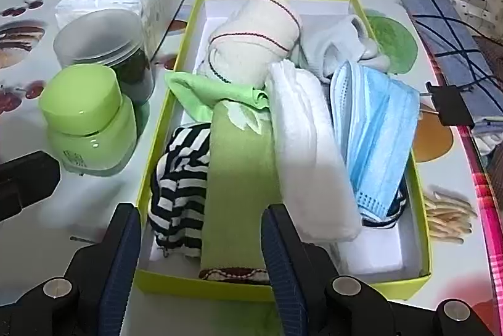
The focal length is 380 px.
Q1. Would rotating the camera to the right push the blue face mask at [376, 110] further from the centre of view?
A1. No

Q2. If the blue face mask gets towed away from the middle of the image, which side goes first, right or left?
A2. Right

